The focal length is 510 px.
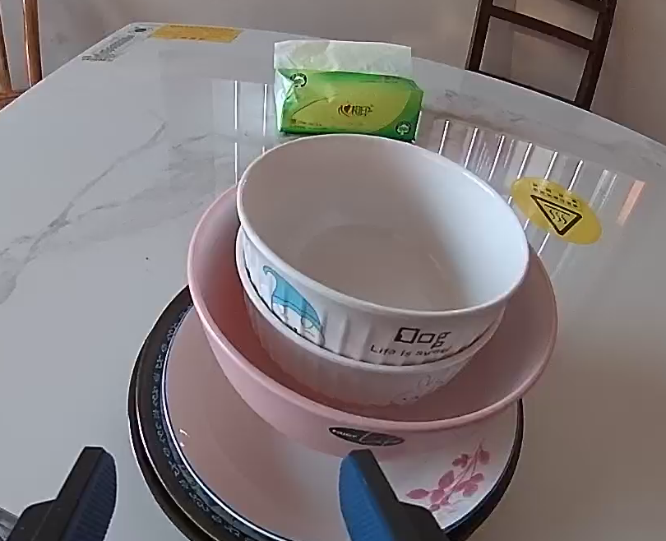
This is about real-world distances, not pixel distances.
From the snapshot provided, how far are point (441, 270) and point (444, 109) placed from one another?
399 millimetres

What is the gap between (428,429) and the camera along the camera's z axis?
147 mm

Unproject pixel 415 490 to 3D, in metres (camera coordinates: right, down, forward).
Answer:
(0.041, 0.099, 0.214)

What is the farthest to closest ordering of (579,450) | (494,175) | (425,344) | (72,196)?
(494,175) → (72,196) → (579,450) → (425,344)

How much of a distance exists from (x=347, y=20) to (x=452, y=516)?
1202 mm

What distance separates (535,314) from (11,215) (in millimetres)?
370

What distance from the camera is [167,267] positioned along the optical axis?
1.047 ft

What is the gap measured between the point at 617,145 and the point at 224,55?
21.53 inches

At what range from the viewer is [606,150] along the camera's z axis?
23.23 inches

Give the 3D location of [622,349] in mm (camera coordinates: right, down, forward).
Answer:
(222, 51, 332)

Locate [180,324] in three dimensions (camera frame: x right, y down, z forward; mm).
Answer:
(-73, 26, 234)

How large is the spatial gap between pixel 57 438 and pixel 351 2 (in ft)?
3.890

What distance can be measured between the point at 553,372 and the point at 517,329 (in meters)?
0.136

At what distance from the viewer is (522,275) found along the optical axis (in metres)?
0.172

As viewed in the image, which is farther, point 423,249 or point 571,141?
point 571,141

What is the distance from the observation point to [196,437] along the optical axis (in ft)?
0.637

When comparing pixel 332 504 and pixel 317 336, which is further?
pixel 332 504

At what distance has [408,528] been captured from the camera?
86 millimetres

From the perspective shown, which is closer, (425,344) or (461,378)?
(425,344)

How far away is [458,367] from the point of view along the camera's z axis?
0.182 meters

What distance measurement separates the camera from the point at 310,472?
0.194 meters

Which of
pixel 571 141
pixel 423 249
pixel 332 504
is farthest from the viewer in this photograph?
pixel 571 141

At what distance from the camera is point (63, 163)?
39.7 centimetres
